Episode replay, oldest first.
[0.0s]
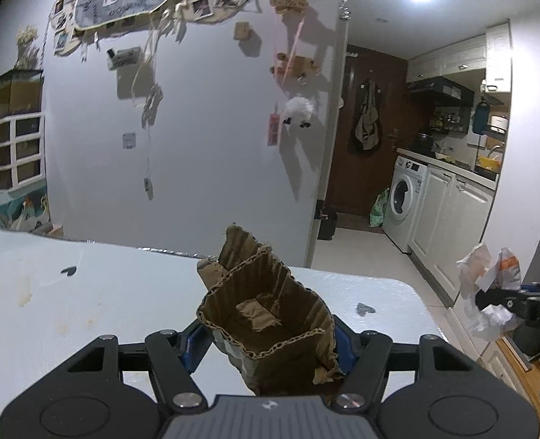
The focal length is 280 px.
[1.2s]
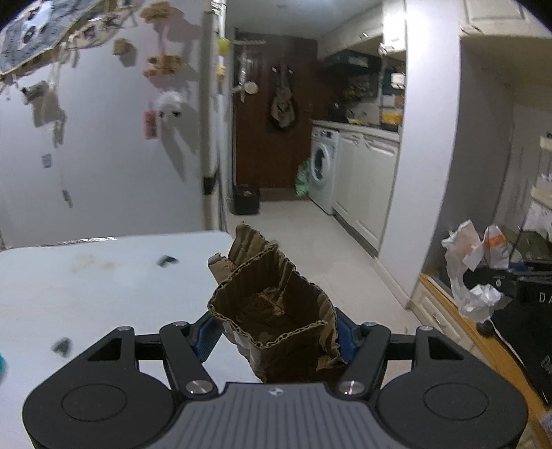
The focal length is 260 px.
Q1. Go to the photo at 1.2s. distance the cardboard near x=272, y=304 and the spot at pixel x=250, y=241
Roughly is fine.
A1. It comes to 4 cm.

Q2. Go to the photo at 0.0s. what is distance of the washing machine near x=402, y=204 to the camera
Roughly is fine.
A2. It's 239 cm away.

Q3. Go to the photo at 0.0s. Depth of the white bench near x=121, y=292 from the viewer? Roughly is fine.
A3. Its depth is about 30 cm.

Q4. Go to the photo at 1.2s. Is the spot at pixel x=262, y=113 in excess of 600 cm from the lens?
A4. no

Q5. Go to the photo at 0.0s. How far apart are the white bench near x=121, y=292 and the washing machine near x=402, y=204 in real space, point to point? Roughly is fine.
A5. roughly 255 cm

